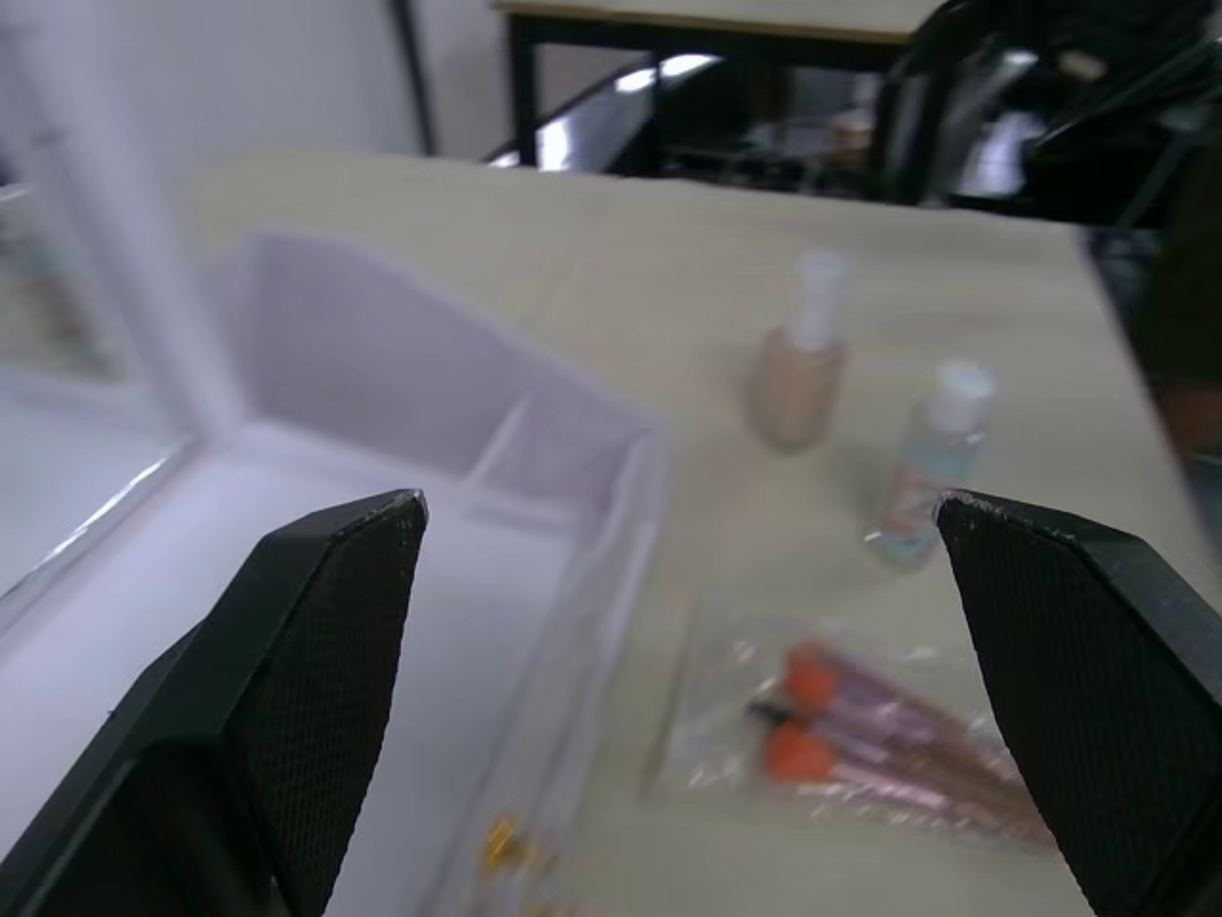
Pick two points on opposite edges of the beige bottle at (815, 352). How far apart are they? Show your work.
True span: about 4.2 cm
Edges: (765, 340), (845, 360)
Apparent span = sqrt((845 - 765)^2 + (360 - 340)^2) = 82 px
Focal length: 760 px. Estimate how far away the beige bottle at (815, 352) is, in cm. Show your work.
Distance = focal length * true span / apparent span = 760 * 4.2 / 82 = 38.9 cm
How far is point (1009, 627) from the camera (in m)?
0.084
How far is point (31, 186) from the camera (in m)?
0.176
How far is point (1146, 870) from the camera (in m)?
0.063
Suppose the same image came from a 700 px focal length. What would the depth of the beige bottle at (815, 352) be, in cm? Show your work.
Distance = focal length * true span / apparent span = 700 * 4.2 / 82 = 35.9 cm
